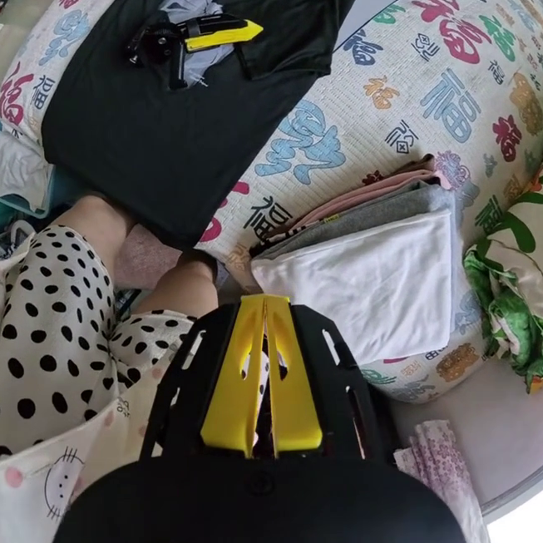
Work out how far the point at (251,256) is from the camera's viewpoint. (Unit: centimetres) about 59.3 cm
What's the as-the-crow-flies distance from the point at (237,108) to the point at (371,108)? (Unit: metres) about 0.291 m
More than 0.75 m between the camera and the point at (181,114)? no
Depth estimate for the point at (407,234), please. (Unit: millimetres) about 403 mm
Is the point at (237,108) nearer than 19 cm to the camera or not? no
